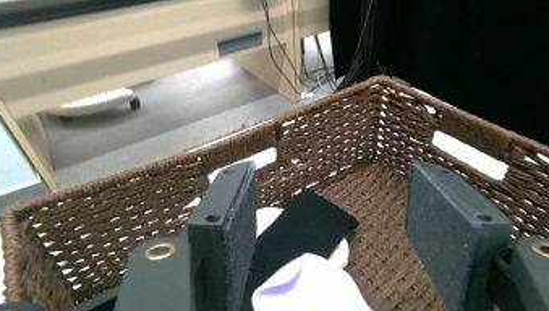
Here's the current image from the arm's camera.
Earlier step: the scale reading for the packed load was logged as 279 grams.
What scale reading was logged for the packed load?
The logged reading was 279 grams.
The surface at <248, 91> or the surface at <339, 2>, which one's closer?
The surface at <339, 2>.
What's the depth to the surface at <361, 31> in m?
1.52 meters.
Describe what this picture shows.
Dark gripper fingers reach over a brown woven basket holding black and white items, with pale furniture and loose cables in the background.
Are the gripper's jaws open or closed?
The gripper is open.
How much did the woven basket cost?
I can't tell its price from the photo.
Tell me which of the black cloth near <303, 225> and the surface at <172, 138> sits nearer to the lens.
The black cloth near <303, 225>.
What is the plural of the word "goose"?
Geese
How far off is the surface at <451, 136> from whoever took this picture in m?
0.36 meters.
